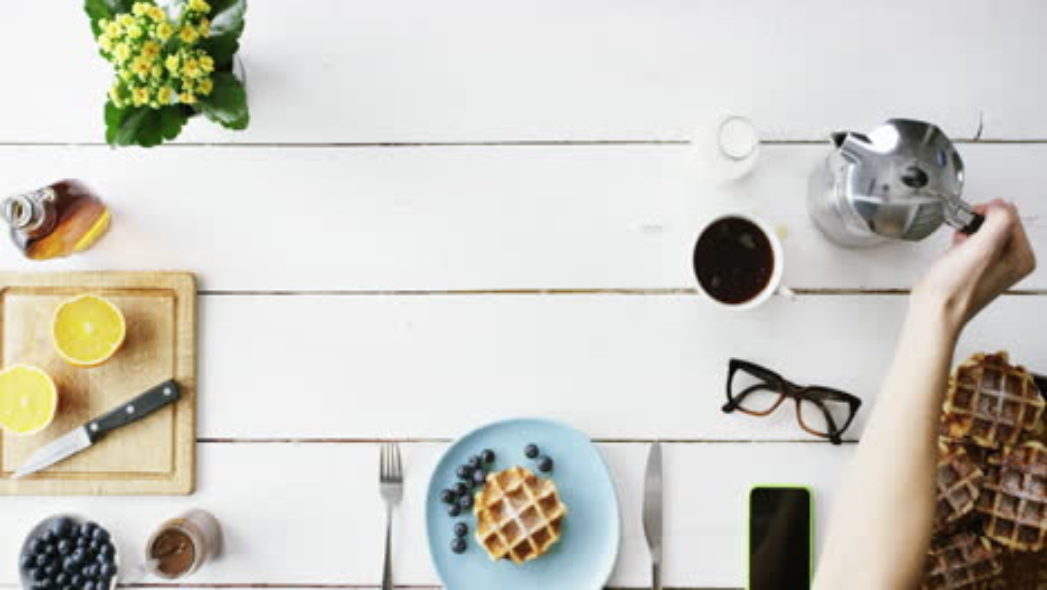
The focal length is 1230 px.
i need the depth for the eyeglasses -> 4.2 feet
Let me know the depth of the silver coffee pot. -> 3.8 feet
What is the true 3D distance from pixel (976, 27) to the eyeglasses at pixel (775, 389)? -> 1.4 feet
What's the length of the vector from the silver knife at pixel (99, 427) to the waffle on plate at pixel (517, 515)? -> 1.5 feet
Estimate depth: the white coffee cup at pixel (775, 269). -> 4.0 feet
